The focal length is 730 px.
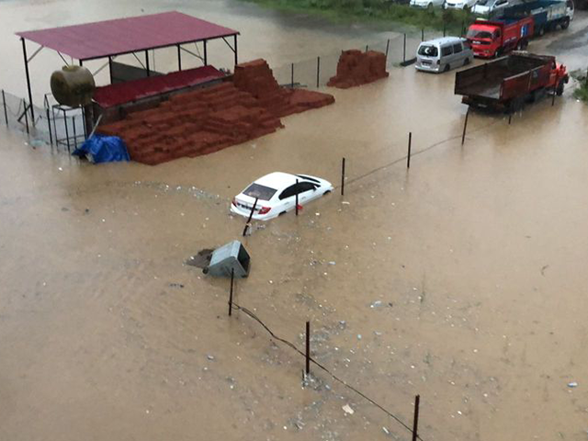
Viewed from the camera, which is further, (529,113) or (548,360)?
(529,113)

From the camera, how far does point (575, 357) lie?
14242mm

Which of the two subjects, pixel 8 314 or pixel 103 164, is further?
pixel 103 164

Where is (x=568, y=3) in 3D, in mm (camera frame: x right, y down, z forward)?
(18602, -14739, 49312)

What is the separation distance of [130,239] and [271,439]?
823cm

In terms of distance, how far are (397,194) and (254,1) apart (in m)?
40.7

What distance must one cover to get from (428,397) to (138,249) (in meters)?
8.46

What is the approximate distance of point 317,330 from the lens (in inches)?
590

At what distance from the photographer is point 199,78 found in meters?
28.4

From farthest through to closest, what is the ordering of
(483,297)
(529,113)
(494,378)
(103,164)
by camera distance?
(529,113)
(103,164)
(483,297)
(494,378)

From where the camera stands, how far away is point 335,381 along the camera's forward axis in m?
13.5

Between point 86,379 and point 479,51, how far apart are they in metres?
33.1

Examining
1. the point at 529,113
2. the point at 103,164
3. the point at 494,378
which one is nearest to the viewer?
the point at 494,378

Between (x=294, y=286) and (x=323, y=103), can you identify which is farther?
(x=323, y=103)

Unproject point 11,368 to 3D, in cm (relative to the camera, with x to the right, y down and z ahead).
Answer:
(-530, 278, 1363)

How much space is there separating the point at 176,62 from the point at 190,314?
26.3 m

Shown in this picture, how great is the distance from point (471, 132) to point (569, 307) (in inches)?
514

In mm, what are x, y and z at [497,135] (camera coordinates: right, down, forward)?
(7746, -3235, 27672)

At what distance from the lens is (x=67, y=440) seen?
1198 cm

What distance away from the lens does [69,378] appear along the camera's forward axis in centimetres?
1338

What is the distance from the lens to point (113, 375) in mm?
13492

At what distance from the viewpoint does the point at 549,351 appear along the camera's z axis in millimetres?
14438

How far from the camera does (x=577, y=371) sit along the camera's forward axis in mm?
13852
